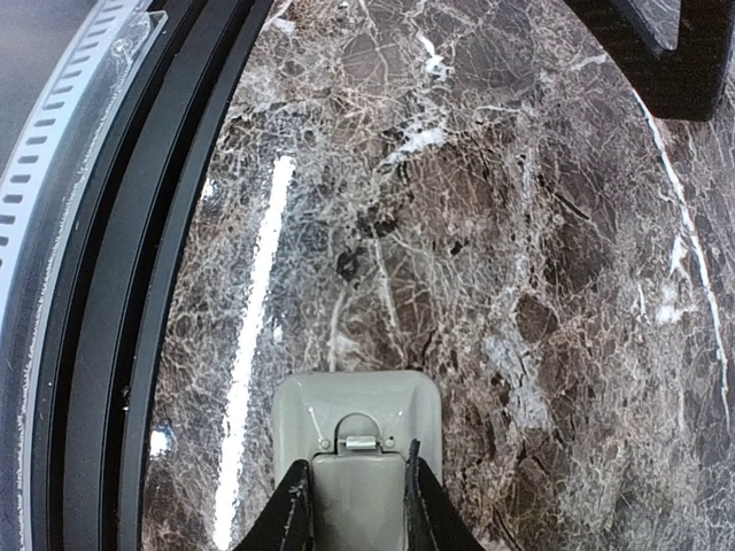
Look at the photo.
Of the remote control at pixel (x=355, y=425) and the perforated white strip at pixel (x=49, y=132), is the remote control at pixel (x=355, y=425) the one that isn't nearer the camera?
No.
If the image is revealed gradually from the bottom up, which of the remote control at pixel (x=355, y=425) or the perforated white strip at pixel (x=49, y=132) appears last?
The perforated white strip.
Suppose the remote control at pixel (x=355, y=425) is rotated so it points at the perforated white strip at pixel (x=49, y=132). Does it then point right or left in the camera's view?
Left.
To drag the perforated white strip at pixel (x=49, y=132) away from the remote control at pixel (x=355, y=425), should I pull it rightward in the picture?
No.
Suppose a laser rangefinder on the camera measures both. Which reflection returns later, the perforated white strip at pixel (x=49, y=132) or the remote control at pixel (x=355, y=425)?
The perforated white strip.
